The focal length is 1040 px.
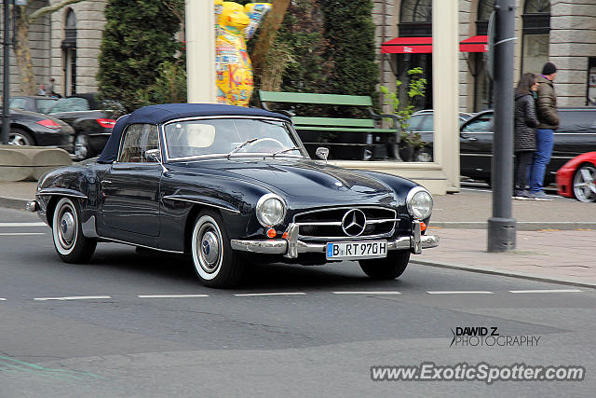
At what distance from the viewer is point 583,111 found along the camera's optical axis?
19.3 m

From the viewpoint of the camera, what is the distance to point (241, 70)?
17.3 m

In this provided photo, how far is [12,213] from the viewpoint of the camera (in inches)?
603

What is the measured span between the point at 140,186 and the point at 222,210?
4.25 feet

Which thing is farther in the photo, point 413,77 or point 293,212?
point 413,77

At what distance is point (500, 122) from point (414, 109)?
23.7ft

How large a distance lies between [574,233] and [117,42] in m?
10.3

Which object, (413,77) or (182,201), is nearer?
(182,201)

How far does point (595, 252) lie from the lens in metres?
11.3

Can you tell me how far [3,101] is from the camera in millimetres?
21641

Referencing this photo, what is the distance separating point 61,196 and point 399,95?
30.7 feet

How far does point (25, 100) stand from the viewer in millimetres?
28812

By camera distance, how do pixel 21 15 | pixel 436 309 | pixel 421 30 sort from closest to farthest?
pixel 436 309 → pixel 421 30 → pixel 21 15

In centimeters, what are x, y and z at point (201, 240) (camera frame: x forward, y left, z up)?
(848, 78, -33)

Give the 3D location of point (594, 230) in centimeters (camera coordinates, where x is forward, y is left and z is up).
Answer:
(1359, -386, -41)

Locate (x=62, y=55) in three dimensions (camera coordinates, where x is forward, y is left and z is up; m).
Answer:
(48.31, 10.88, 6.64)

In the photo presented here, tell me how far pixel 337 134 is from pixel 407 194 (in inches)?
369

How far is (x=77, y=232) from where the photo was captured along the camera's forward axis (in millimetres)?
9992

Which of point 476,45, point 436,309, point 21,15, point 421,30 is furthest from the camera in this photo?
point 21,15

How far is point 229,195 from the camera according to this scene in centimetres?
808

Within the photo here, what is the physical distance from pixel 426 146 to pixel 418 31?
202 centimetres

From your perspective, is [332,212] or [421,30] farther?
[421,30]

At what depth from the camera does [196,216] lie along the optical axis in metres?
8.51
